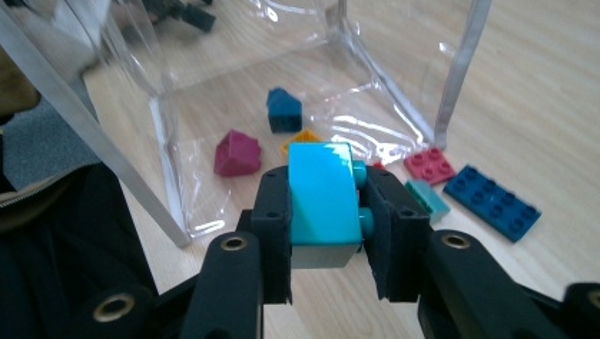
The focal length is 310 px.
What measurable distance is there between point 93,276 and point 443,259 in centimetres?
34.0

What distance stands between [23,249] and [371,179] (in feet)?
1.23

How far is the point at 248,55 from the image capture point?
386 mm

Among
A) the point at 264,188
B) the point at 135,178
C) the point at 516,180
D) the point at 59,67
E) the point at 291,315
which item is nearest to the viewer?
the point at 264,188

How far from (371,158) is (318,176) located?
0.20 m

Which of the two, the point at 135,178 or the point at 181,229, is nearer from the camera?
the point at 135,178

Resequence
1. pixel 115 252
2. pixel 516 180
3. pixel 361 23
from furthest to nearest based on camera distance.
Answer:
pixel 361 23, pixel 115 252, pixel 516 180

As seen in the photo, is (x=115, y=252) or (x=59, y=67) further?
(x=115, y=252)

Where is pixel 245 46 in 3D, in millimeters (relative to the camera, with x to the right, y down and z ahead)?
(-70, -158, 396)

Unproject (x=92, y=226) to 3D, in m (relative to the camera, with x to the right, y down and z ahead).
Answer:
(-0.226, 0.062, 0.336)

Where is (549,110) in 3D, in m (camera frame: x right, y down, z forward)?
(0.238, -0.056, 0.296)

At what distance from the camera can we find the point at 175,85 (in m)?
0.37

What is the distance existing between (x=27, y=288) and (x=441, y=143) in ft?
1.30

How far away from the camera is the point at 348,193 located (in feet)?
0.30

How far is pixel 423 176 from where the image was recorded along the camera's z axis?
257 millimetres

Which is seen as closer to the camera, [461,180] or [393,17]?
[461,180]

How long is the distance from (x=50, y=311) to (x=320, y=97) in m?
0.32

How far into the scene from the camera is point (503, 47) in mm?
350

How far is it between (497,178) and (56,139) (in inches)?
59.51

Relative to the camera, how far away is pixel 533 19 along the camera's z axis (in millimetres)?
372

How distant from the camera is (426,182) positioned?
0.25 meters

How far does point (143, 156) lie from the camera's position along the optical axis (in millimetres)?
312

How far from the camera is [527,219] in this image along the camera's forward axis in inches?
9.08
